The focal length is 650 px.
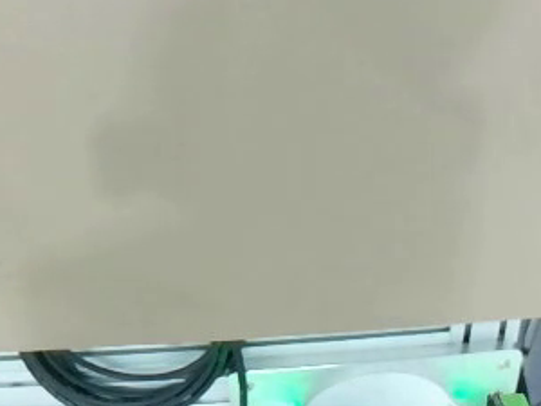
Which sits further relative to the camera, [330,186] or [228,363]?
[228,363]

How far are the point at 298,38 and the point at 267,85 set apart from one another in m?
0.023

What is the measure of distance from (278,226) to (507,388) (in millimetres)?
333

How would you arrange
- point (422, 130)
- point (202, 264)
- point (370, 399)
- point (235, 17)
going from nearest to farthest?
point (235, 17), point (422, 130), point (202, 264), point (370, 399)

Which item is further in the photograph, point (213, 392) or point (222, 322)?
point (213, 392)

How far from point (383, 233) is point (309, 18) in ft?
0.334

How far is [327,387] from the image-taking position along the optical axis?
50.7cm

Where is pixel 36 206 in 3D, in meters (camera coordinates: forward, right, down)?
(0.279, -0.103, 0.000)

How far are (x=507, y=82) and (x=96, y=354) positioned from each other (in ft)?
1.235

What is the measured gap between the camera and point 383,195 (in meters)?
0.281

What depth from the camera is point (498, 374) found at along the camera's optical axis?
50.9 cm

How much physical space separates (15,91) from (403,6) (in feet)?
0.519

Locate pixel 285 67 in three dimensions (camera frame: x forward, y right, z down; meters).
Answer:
(0.254, 0.006, -0.053)

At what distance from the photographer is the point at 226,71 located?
25.4 cm

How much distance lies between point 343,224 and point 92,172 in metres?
0.111

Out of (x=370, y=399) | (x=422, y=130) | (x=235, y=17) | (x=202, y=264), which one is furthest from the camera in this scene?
(x=370, y=399)

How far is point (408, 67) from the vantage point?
255 mm

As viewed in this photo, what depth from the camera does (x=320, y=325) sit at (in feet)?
1.027

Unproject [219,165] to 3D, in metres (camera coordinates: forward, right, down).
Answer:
(0.273, -0.021, -0.016)

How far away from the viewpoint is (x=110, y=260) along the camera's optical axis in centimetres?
29.2

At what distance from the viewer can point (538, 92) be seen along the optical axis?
0.853 feet

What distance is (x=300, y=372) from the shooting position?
0.504 m
